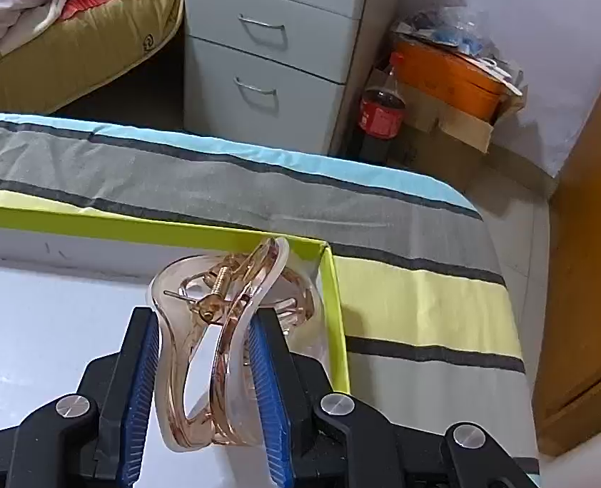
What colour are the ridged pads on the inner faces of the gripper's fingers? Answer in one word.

Blue

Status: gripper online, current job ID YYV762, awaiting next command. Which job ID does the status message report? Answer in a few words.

YYV762

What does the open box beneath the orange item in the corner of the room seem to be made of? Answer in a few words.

Brown cardboard

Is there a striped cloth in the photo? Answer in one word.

Yes

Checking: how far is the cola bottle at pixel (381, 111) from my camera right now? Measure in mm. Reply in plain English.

In this image, the depth of the cola bottle at pixel (381, 111) is roughly 925 mm.

